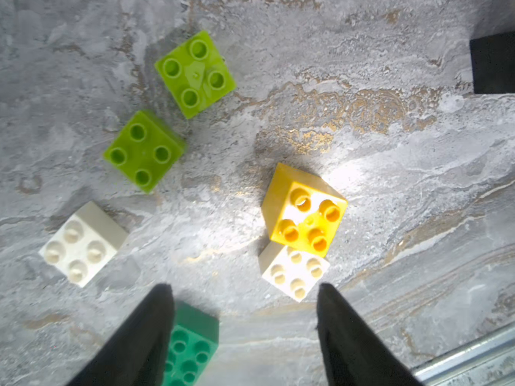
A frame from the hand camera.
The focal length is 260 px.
Cutting the photo along a vertical line between the yellow brick @ (x=302, y=207) and the lime brick @ (x=193, y=71), which half, left or right, would the lime brick @ (x=193, y=71) end up in?
left
If this photo were flipped upside down, would the lime brick @ (x=193, y=71) appear below the yellow brick @ (x=302, y=207)?
yes
Which of the two gets the smaller horizontal pixel coordinate, the lime brick @ (x=193, y=71) or the white brick @ (x=89, y=239)?
the white brick
Suppose something hits the white brick @ (x=89, y=239) on the side opposite the yellow brick @ (x=302, y=207). Does the white brick @ (x=89, y=239) move left or right in the image?
right
